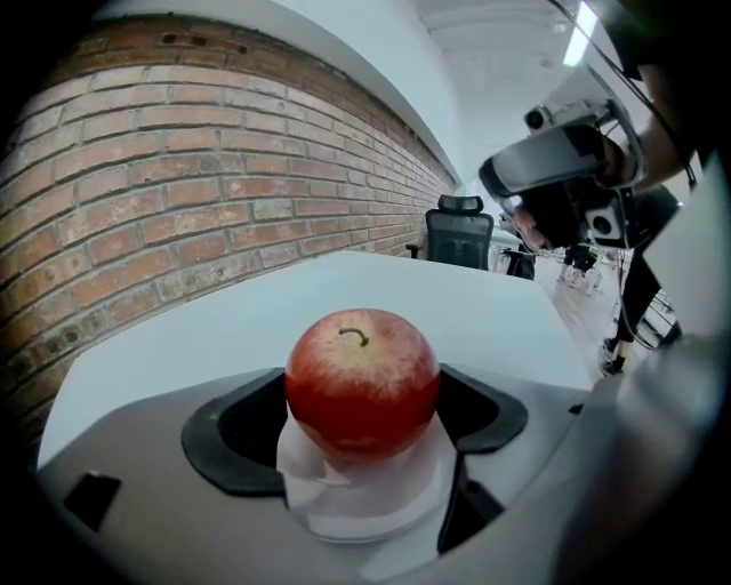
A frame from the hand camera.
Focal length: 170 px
Does the surface at <450, 339> fall at a range of less than 10 inches from the camera?
yes
Say the depth of the surface at <460, 231>. Report lengths in inches.
43.9 inches
Is the distance from the camera to the office chair smaller than the distance from the camera to the surface at <473, 301>?
no
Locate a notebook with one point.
not in the image
How far away from the viewer does the red apple sit (inches)?
2.7 inches
